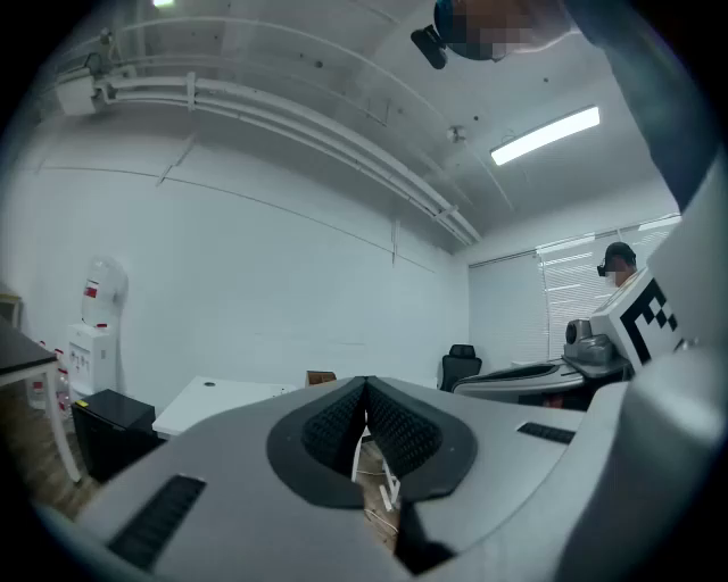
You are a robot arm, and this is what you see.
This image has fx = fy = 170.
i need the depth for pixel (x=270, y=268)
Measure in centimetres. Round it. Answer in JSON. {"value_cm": 127}
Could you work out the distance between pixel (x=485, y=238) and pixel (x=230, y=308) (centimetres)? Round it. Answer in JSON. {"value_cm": 319}
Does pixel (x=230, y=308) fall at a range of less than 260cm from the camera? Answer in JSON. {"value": true}
